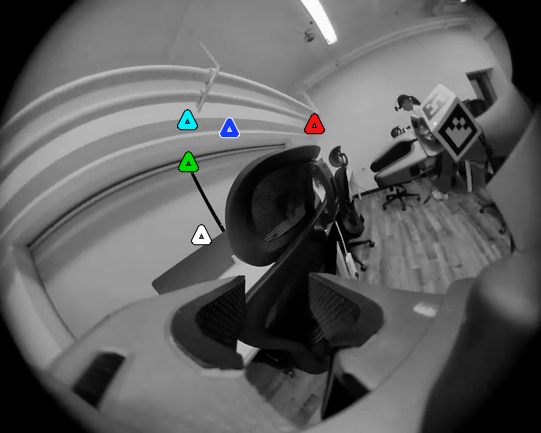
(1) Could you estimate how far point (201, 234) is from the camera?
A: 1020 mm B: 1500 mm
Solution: A: 1020 mm
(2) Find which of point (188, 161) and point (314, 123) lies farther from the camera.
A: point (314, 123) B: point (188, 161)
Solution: A: point (314, 123)
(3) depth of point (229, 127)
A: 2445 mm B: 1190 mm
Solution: B: 1190 mm
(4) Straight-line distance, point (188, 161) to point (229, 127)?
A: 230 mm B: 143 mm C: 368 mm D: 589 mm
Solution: D: 589 mm
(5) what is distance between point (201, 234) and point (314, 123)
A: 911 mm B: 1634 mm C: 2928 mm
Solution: C: 2928 mm
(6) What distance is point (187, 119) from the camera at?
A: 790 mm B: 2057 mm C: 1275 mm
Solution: A: 790 mm
